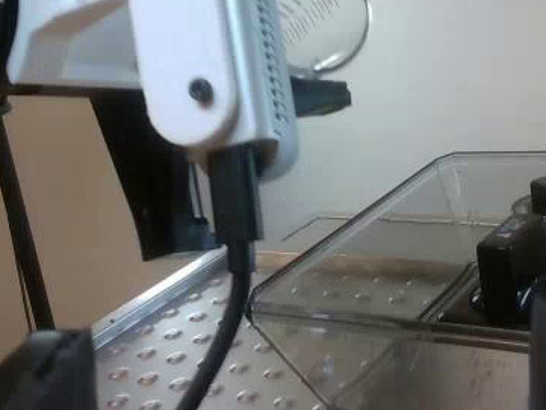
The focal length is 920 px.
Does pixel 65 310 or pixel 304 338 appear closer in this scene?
pixel 304 338

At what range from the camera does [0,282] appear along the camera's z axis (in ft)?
6.599

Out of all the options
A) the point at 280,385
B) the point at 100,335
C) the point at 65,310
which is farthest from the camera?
the point at 65,310

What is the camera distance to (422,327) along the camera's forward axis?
267 millimetres

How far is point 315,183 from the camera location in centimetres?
136.1

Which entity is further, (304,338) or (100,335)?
(100,335)

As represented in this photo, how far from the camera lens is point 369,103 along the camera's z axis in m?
1.258

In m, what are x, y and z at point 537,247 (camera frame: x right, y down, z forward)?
(0.092, 0.015, 0.319)

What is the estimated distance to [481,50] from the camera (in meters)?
1.142

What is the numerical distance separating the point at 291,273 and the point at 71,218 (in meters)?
1.427

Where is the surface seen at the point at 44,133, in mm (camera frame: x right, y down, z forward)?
(-409, -128, 1668)

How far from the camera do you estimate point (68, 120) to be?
5.312 feet

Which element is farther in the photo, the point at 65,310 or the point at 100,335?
the point at 65,310

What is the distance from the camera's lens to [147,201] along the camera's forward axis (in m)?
0.293

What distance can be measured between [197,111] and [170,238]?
84 mm

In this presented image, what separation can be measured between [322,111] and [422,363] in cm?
10.9

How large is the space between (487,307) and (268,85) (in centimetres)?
13.8

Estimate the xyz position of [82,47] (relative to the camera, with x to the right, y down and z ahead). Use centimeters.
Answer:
(-5.4, -4.5, 26.5)

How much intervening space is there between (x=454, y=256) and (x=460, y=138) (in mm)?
824

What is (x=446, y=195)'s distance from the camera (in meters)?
0.403

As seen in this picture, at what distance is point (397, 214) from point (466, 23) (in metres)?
0.824

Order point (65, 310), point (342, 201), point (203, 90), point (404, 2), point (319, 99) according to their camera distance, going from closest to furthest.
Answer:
point (203, 90), point (319, 99), point (404, 2), point (342, 201), point (65, 310)

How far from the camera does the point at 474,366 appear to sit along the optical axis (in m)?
0.262
